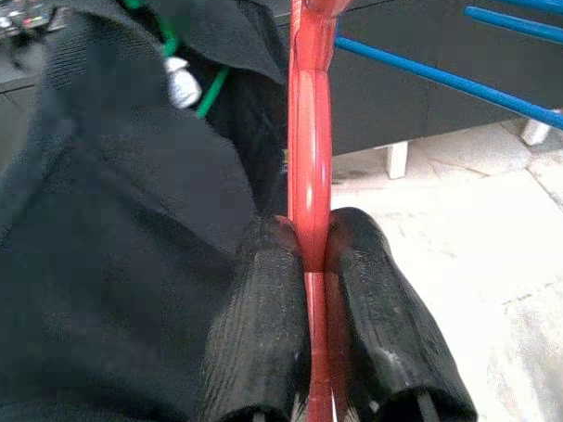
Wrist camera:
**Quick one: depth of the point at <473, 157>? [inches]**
41.7 in.

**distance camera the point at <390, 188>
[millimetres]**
1045 mm.

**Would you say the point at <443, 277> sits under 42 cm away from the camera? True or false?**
False.

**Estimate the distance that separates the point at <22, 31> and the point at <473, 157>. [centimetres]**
109.7 cm.

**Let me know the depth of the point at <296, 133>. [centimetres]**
9.6 cm.

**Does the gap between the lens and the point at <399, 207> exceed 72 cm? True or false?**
True.

